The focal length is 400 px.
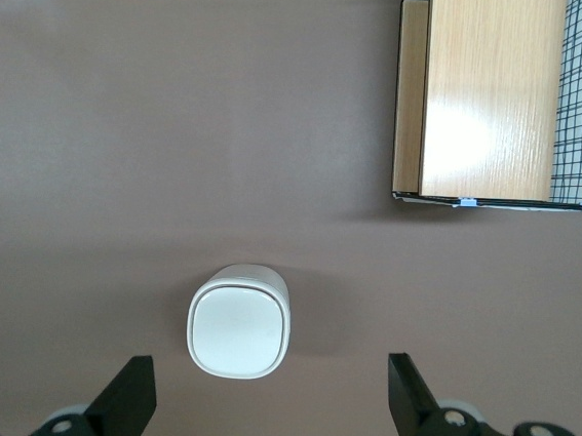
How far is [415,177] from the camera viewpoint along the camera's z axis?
60.5 cm

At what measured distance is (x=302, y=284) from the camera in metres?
0.65

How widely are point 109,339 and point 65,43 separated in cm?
48.4

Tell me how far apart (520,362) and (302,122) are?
0.54 metres

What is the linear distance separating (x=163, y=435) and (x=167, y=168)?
0.45m

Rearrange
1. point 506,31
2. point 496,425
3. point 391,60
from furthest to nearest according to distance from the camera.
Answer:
1. point 496,425
2. point 391,60
3. point 506,31

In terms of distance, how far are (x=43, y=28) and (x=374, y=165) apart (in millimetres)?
569

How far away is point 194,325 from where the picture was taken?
0.52 metres

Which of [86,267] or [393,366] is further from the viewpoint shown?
[86,267]

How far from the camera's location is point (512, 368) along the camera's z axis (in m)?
0.65

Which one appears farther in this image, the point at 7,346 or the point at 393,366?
the point at 7,346

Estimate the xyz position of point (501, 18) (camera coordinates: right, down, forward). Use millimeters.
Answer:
(261, -247, 478)

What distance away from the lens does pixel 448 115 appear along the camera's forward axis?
0.48 meters

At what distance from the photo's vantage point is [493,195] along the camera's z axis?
1.603ft

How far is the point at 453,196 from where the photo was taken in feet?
1.61

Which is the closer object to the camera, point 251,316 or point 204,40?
point 251,316

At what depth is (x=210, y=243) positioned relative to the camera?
25.51 inches

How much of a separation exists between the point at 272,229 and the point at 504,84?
38.4 cm

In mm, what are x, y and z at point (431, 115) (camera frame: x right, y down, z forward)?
(175, -128, 486)

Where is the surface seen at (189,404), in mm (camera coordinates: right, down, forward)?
(-171, 316, 670)

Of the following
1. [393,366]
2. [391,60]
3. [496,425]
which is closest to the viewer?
[393,366]

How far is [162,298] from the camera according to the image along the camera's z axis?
657 mm

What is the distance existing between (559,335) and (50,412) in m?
0.87
